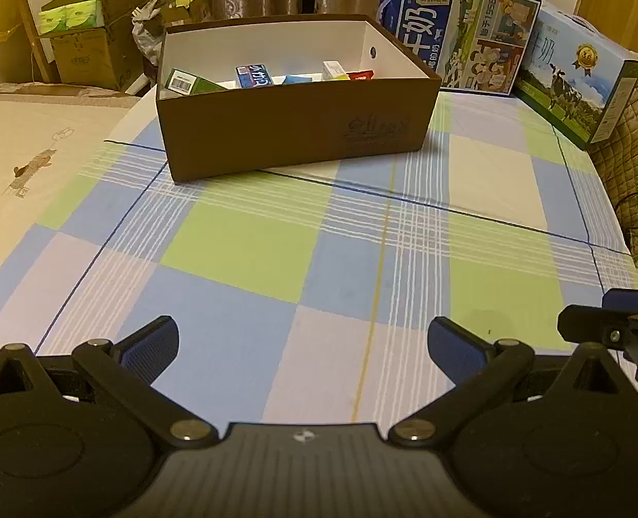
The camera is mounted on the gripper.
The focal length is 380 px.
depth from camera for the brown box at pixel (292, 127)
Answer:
418 mm.
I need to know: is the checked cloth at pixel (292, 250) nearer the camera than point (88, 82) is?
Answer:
Yes.
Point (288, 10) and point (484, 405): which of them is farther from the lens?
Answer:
Point (288, 10).
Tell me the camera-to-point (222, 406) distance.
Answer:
284 mm.
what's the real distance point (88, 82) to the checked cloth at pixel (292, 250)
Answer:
1208 mm.
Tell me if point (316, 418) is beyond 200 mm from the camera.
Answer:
Yes.
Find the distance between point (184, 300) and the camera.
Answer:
341 mm.
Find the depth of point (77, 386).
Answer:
80 mm.
